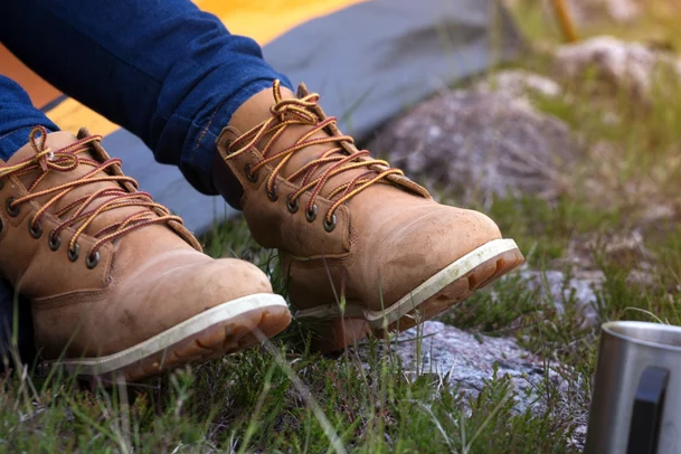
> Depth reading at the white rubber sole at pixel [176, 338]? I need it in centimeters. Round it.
93
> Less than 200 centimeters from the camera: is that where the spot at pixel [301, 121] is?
Yep.
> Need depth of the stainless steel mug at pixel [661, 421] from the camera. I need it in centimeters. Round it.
89
